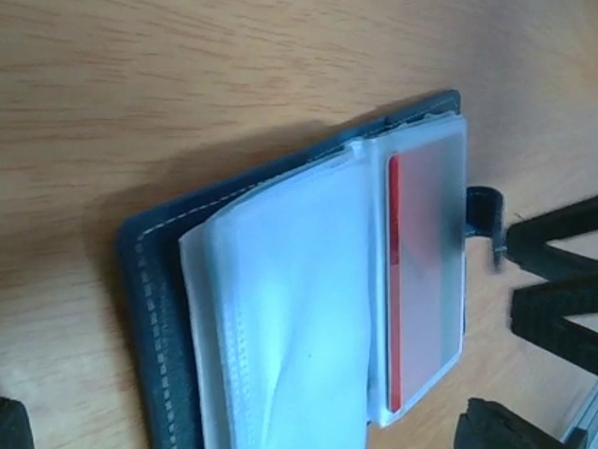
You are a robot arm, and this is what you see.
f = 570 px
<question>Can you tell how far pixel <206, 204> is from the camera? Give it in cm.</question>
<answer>11.6</answer>
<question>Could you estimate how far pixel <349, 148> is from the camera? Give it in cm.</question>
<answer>15.3</answer>
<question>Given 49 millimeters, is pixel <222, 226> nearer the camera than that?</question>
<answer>nope</answer>
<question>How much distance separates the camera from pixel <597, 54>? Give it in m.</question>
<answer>0.398</answer>
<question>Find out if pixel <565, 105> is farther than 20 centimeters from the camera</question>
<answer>yep</answer>
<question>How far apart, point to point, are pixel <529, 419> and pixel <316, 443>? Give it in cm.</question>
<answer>31.0</answer>
